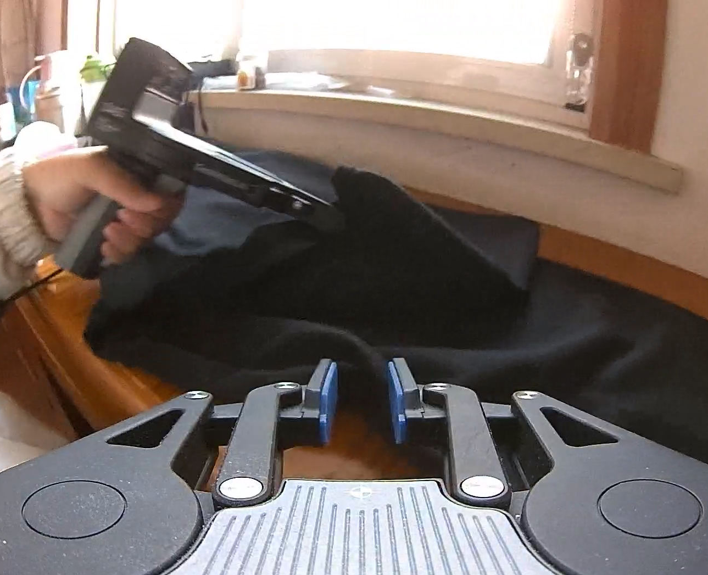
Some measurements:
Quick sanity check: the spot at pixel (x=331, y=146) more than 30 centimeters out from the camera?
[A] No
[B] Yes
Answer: B
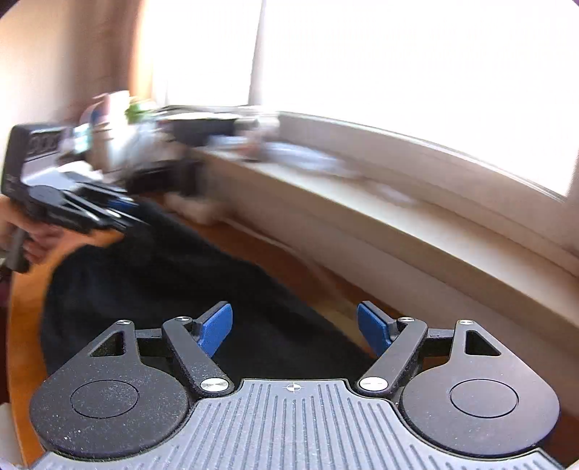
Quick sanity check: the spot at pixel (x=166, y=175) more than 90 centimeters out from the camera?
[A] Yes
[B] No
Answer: B
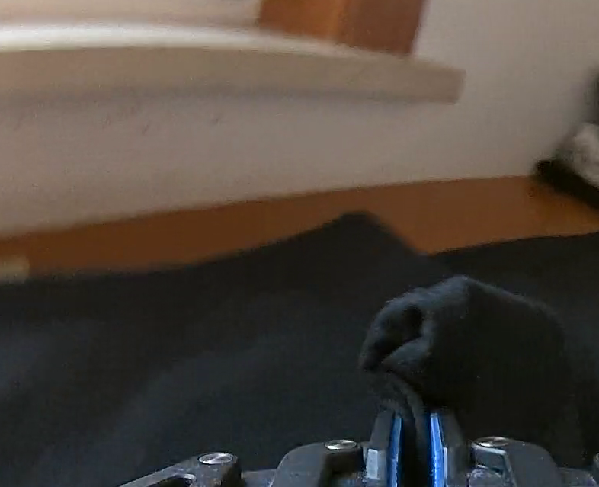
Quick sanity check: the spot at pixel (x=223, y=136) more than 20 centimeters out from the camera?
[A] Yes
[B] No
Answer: A
